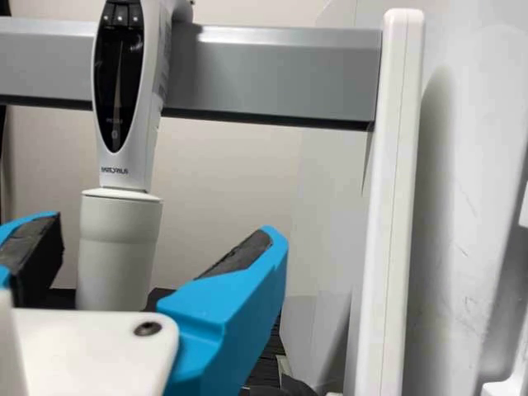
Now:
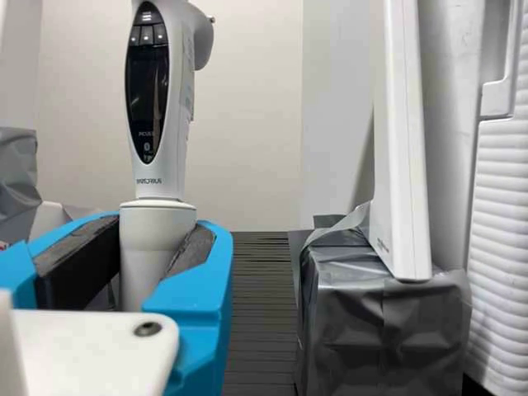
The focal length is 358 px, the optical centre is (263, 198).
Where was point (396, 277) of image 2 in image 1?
out of view
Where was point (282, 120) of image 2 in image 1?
[285, 171]
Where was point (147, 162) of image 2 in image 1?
moved
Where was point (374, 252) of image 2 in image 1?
out of view
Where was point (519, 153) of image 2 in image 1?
out of view
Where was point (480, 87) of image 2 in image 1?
[479, 382]
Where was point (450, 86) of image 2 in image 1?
[444, 342]
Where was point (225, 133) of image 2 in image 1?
[224, 177]
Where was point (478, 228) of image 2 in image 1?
out of view
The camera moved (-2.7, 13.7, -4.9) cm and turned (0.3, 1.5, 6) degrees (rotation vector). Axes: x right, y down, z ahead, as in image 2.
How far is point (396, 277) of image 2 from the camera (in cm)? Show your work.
Match in image 1: out of view, so can't triangulate
Estimated depth: about 20.5 cm
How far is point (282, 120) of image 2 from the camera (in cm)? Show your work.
Match in image 1: (285, 171)
Lens distortion: small
With the camera's turn undone = (285, 171) rotated by (-0.3, -1.5, -6) degrees = (273, 171)
Parallax in y = 171 - 120 = 51 px
Pixels from centre = 171 - 198 = -27 px
Depth = (focal length * move down - pixels from centre * move ahead) / parallax = (358 * 13.7 - (-27) * (-4.9)) / 51 = (4904.6 - 132.3) / 51 = 4772.3 / 51 = 93.6 cm
